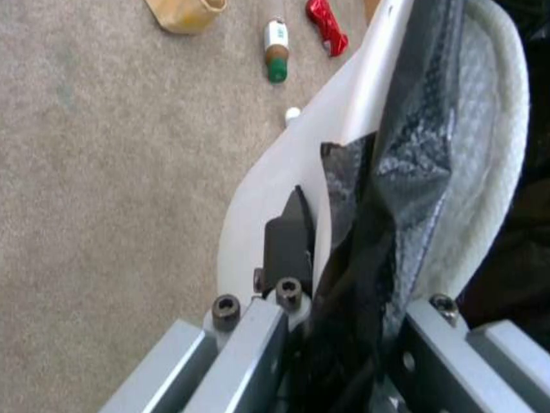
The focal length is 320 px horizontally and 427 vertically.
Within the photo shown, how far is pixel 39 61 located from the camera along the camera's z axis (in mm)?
404

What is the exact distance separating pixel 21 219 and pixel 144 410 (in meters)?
0.386

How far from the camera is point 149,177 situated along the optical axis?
0.454 metres

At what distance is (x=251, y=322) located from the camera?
8.3 cm

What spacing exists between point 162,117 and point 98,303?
0.225 m

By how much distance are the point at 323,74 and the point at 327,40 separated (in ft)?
0.239

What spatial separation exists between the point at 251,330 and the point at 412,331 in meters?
0.042

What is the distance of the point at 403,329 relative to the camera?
3.35 inches

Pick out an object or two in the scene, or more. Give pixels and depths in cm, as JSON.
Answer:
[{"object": "green-labelled bottle", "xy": [276, 49], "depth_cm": 63.9}, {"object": "tan paper bag", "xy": [183, 4], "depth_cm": 51.4}, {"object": "crushed red wrapper", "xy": [327, 23], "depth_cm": 79.1}]

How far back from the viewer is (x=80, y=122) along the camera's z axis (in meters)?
0.415

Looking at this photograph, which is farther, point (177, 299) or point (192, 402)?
point (177, 299)

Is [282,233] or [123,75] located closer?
[282,233]

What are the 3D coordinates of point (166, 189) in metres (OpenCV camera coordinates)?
(-0.159, -0.019, 0.463)

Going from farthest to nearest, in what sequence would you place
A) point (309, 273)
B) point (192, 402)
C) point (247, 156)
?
1. point (247, 156)
2. point (309, 273)
3. point (192, 402)

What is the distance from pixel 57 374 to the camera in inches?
13.18

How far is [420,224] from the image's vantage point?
0.074 metres

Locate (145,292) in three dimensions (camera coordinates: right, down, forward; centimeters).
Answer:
(-16.8, 8.4, 40.9)

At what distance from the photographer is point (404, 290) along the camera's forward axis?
7.7 centimetres
